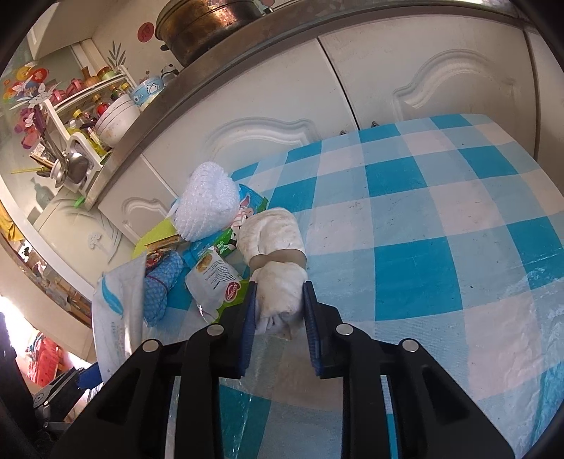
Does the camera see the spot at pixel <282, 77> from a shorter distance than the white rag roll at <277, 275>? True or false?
false
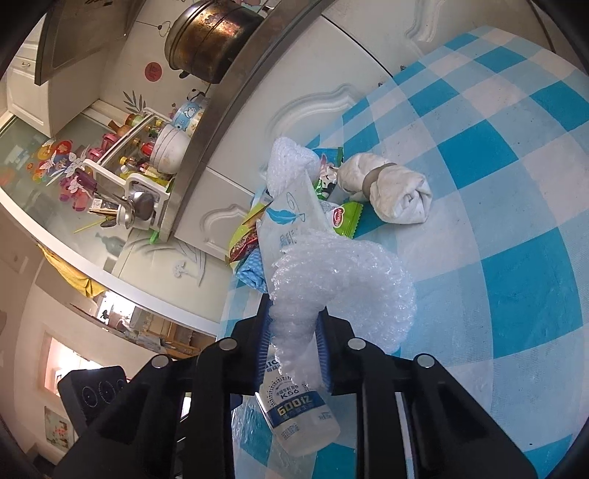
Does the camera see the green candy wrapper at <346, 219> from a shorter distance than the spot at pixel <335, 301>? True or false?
false
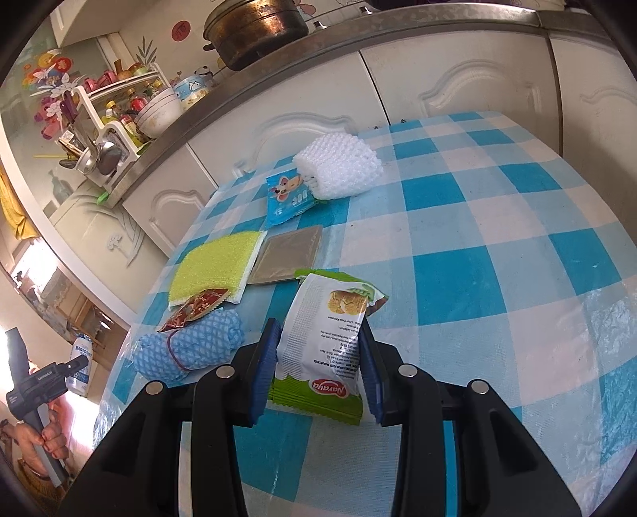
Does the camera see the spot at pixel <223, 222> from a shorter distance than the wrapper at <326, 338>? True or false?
false
